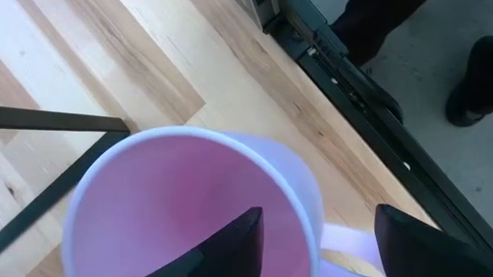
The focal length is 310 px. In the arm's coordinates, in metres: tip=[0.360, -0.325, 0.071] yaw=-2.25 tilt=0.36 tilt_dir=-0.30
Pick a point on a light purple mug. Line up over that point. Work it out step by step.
Light purple mug: at (169, 229)
Going straight down, the gripper lands at: (318, 219)
Error right in the image ~ -0.074 m
Error up in the image ~ -0.012 m
Image right, in the arm's axes = (cos(yaw), sin(yaw)) = (cos(-2.25), sin(-2.25)) = (-0.628, -0.778)
Image up, in the arm's axes = (-sin(yaw), cos(yaw)) = (0.778, -0.628)
Move = error right * image right + error up * image up = -0.074 * (-0.628, -0.778) + (-0.012) * (0.778, -0.628) = (0.037, 0.065) m
Goal = tip + move = (0.360, -0.325) + (0.037, 0.065) = (0.397, -0.260) m
Length of the move = sqrt(0.037**2 + 0.065**2) = 0.075 m
Lined up before moving (within 0.02 m)? 0.075 >= 0.02, so no
